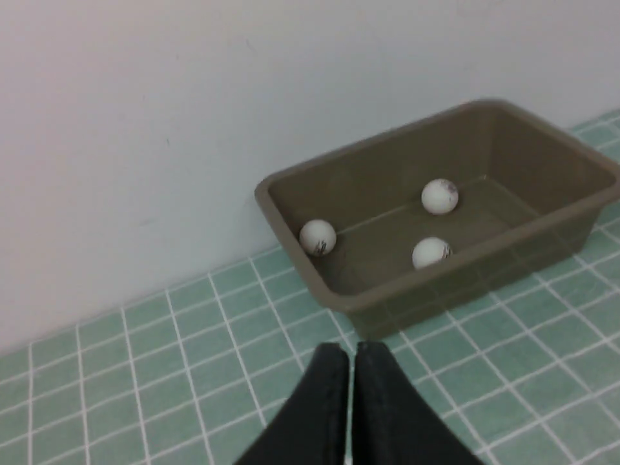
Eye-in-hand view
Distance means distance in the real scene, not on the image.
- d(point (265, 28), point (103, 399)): 364mm.
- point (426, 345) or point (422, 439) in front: Point (422, 439).
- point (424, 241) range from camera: 565mm.
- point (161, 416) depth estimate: 507mm.
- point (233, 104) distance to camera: 562mm.
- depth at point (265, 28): 531mm.
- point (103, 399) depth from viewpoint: 535mm.
